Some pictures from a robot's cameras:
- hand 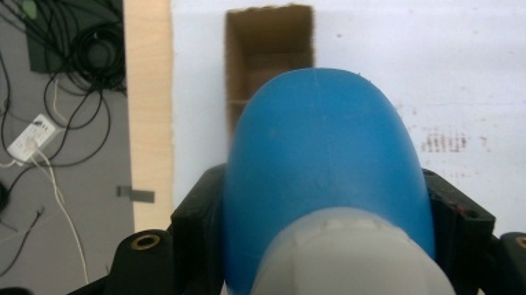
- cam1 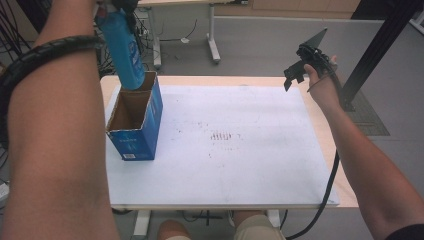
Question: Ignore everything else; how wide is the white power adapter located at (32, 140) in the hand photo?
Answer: 116 mm

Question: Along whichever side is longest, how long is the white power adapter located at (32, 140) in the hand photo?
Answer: 227 mm

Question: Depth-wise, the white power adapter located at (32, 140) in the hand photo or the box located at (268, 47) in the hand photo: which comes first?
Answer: the box

